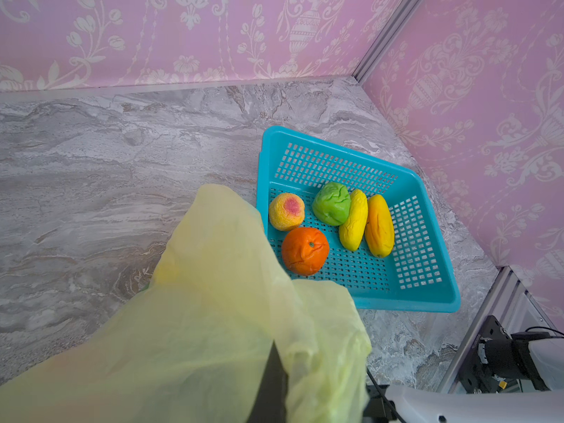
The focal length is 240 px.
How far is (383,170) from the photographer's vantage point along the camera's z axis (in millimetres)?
477

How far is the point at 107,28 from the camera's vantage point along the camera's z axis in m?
0.372

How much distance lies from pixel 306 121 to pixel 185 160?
0.316 metres

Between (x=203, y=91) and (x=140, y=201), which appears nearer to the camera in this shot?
(x=140, y=201)

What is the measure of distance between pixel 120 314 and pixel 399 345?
447 millimetres

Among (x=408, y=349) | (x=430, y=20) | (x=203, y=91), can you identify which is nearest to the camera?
(x=408, y=349)

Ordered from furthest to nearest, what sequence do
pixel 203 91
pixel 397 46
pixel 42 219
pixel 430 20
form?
1. pixel 397 46
2. pixel 430 20
3. pixel 203 91
4. pixel 42 219

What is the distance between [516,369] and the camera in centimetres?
42.0

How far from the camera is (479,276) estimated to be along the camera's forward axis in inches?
23.83

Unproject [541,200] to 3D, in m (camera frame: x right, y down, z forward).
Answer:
(0.655, -0.025, 0.576)

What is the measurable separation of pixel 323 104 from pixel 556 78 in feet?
1.681

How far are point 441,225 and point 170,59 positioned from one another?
29.05 inches

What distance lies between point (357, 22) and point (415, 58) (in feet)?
0.692

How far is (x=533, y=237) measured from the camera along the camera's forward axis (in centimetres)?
61.2

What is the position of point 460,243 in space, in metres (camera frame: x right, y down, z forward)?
(0.487, 0.082, 0.632)

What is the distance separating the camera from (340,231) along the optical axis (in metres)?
0.464

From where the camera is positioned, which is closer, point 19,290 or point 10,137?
point 19,290

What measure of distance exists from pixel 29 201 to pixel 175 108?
25.7cm

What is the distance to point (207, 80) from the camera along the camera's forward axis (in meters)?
0.542

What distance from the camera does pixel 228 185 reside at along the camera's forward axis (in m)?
0.435

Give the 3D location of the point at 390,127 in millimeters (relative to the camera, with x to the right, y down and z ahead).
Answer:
(345, -250, 742)

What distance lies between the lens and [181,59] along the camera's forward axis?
470 mm

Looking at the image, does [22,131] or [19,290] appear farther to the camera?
[22,131]
